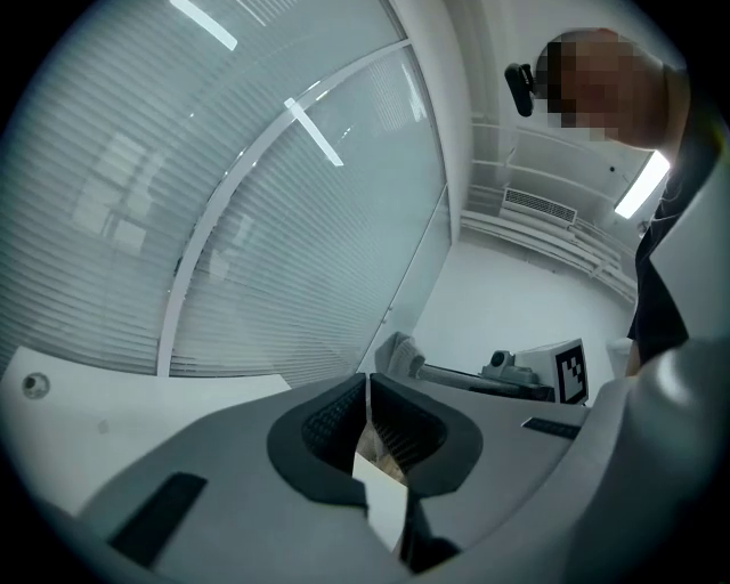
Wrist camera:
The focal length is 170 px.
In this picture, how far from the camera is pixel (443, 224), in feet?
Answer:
about 4.9 feet
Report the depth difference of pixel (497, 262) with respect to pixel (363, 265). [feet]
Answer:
about 3.8 feet
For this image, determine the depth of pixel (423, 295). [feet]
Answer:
about 5.9 feet
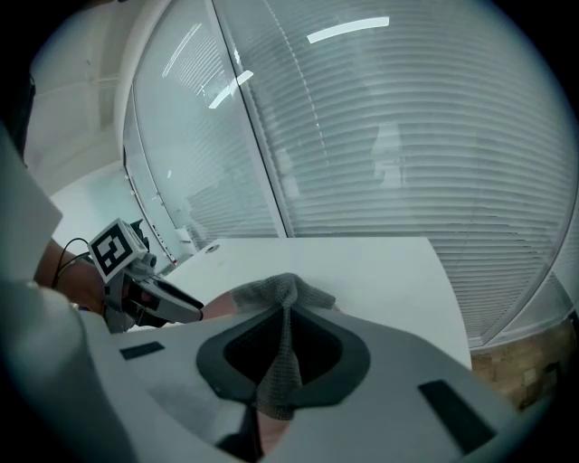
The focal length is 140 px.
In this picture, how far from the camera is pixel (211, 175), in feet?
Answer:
about 1.6 feet
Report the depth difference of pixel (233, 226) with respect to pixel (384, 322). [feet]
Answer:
about 1.4 feet
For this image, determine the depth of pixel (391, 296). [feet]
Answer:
about 0.5 feet
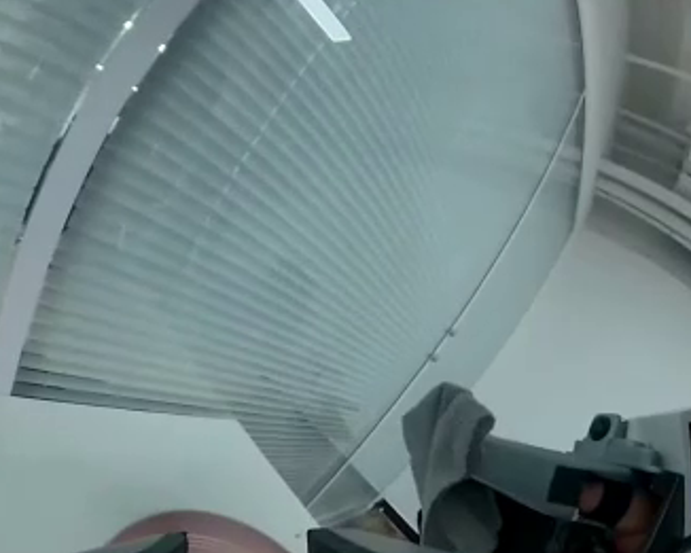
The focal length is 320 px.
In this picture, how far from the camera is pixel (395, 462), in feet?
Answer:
about 4.5 feet
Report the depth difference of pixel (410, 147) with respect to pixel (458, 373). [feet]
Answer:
about -2.8 feet
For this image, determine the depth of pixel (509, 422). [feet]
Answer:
about 5.7 feet
